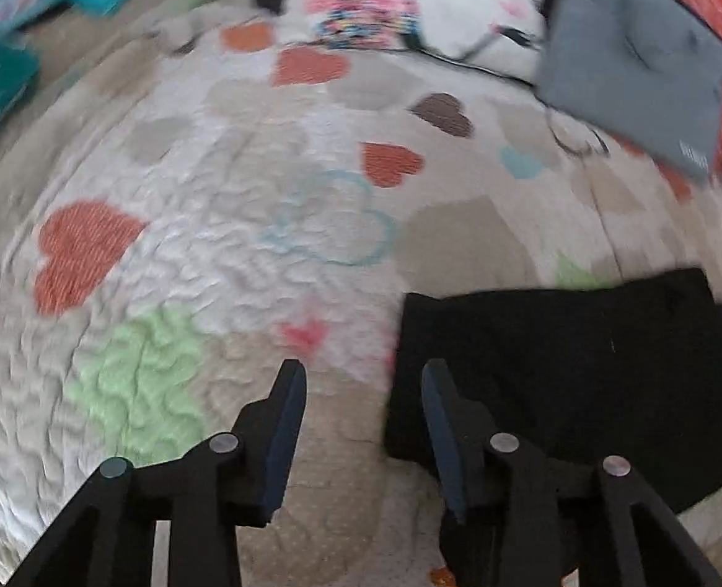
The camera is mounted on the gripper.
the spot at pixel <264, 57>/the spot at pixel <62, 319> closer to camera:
The spot at pixel <62, 319>.
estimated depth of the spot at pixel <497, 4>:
369 millimetres.
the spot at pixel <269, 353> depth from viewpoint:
198 millimetres.
